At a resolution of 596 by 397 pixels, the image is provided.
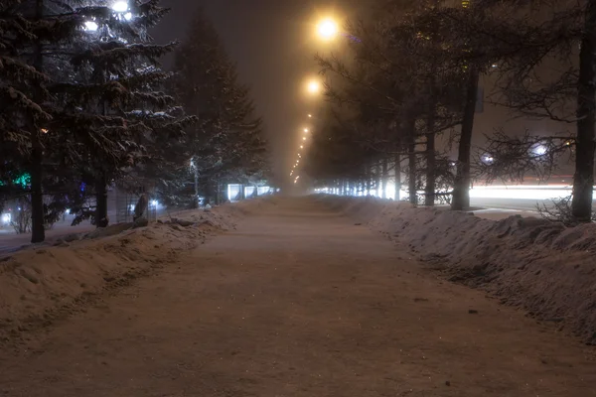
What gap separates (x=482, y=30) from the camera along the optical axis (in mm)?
9164

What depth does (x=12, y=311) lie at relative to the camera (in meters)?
6.04

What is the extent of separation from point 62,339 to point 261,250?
7.94m

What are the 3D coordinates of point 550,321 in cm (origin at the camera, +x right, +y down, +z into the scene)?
(322, 156, 625)

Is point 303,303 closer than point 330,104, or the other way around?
point 303,303

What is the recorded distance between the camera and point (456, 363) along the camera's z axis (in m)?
4.84

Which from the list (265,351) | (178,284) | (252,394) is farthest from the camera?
(178,284)

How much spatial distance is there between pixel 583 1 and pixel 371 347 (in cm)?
817

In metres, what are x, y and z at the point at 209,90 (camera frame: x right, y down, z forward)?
(-6.40, -7.76, 35.31)

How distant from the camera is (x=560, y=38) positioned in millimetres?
8734

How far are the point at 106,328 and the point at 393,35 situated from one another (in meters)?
12.2

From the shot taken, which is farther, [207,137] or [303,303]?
[207,137]

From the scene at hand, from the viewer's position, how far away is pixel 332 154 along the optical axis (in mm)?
35344

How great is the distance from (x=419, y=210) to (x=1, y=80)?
1360cm

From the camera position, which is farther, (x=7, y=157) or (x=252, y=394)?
(x=7, y=157)

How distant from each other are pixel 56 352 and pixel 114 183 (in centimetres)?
1771

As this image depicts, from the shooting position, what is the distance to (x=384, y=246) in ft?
47.7

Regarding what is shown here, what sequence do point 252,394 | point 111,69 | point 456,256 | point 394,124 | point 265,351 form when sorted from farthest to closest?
1. point 394,124
2. point 111,69
3. point 456,256
4. point 265,351
5. point 252,394

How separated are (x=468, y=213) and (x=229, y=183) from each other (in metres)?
36.5

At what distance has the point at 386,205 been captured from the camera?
2411cm

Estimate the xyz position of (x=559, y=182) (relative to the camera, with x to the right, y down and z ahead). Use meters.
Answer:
(19.64, -1.23, 36.81)

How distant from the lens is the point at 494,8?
9.83 m

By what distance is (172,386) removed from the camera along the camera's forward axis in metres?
4.26
